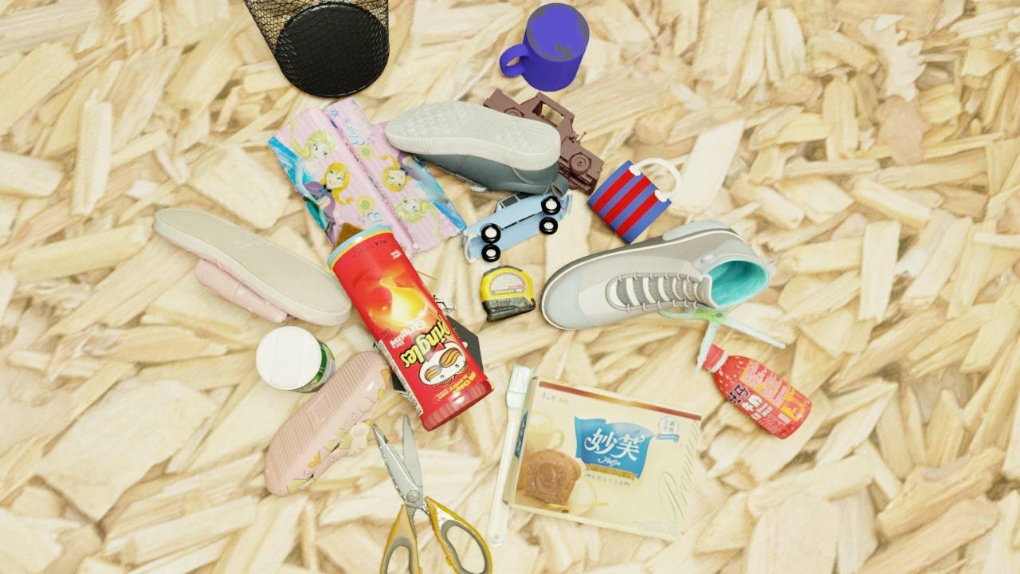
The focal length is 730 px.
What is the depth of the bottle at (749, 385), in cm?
89.4
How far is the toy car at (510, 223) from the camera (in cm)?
90.4
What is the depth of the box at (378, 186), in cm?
89.8
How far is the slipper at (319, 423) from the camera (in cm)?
82.8
